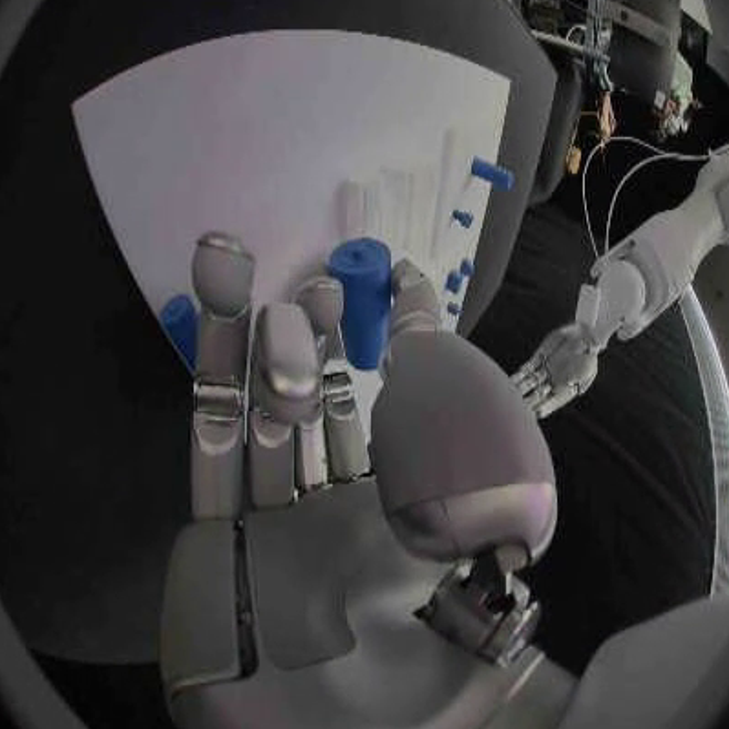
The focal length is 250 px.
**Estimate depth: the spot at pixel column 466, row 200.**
~23 cm

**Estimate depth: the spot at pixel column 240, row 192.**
~9 cm

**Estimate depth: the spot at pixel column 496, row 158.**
~24 cm

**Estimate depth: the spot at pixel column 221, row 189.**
~8 cm

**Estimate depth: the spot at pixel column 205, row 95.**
~5 cm

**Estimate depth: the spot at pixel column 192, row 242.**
~8 cm

